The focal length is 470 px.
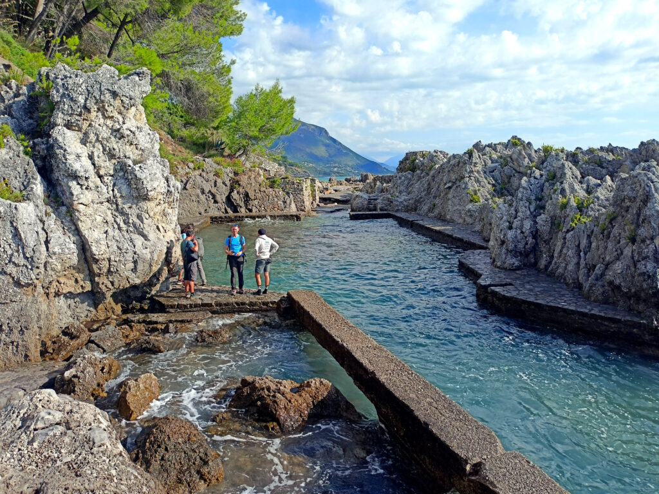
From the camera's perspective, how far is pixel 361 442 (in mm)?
6219

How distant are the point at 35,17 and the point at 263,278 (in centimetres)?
1510

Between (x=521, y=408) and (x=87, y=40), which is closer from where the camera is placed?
(x=521, y=408)

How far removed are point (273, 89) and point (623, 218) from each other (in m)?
32.8

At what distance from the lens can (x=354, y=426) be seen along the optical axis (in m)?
6.63

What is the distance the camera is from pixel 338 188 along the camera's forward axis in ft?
173

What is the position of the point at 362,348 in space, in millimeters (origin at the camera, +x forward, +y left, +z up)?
(7859, -554, -1694)

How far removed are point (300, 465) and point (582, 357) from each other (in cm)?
596

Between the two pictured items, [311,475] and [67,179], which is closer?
[311,475]

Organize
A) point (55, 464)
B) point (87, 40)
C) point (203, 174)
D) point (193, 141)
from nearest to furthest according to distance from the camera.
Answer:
1. point (55, 464)
2. point (87, 40)
3. point (203, 174)
4. point (193, 141)

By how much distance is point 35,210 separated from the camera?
8.47 metres

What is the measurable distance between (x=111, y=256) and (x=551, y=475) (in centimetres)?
873

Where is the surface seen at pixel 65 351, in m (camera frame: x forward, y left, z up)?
(8.67, 4.86, -1.93)

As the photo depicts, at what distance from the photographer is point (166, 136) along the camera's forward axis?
31.3 metres

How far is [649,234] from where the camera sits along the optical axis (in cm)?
980

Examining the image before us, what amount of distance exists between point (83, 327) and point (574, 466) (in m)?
8.71

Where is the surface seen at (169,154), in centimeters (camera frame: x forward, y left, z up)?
(2723, 926, 535)

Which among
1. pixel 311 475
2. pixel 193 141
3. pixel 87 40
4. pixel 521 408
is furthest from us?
pixel 193 141

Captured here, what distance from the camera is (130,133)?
33.9 feet

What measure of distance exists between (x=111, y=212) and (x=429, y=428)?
787 cm

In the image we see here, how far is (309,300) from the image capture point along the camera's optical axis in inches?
418

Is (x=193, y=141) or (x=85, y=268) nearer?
(x=85, y=268)

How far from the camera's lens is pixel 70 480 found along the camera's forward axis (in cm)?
399
